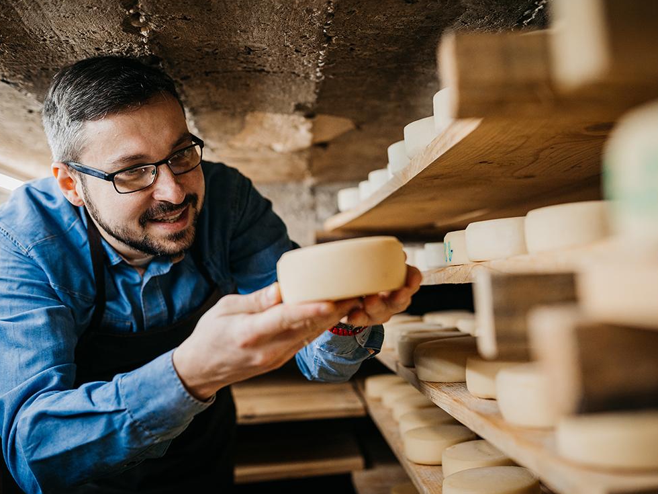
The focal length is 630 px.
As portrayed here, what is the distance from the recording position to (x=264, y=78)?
1164 mm

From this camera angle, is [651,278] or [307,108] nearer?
[651,278]

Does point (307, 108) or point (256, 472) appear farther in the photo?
point (256, 472)

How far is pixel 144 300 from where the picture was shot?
1379mm

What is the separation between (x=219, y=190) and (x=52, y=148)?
14.2 inches

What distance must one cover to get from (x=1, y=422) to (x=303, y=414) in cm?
121

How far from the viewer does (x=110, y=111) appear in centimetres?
110

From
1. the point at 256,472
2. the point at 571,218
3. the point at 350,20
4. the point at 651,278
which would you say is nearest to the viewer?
the point at 651,278

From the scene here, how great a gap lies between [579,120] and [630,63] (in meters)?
0.16

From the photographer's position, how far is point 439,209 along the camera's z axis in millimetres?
1426

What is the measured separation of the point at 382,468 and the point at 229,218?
1.29m

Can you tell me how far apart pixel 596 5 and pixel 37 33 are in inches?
36.6

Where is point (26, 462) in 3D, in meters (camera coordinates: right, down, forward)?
(-0.53, 0.38, 1.12)

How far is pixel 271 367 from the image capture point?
0.99m

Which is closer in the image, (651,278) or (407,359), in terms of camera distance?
(651,278)

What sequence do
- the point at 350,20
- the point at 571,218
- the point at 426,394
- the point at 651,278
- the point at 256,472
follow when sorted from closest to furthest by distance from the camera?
1. the point at 651,278
2. the point at 571,218
3. the point at 350,20
4. the point at 426,394
5. the point at 256,472

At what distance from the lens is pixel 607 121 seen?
2.21 ft

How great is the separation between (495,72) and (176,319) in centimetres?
103

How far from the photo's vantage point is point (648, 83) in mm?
545

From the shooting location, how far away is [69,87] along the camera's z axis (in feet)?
3.70

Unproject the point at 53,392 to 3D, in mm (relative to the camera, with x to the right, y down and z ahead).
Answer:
(-479, 253, 1119)

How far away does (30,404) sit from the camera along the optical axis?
1117mm

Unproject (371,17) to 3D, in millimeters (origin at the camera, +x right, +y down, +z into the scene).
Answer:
(68, -364, 996)
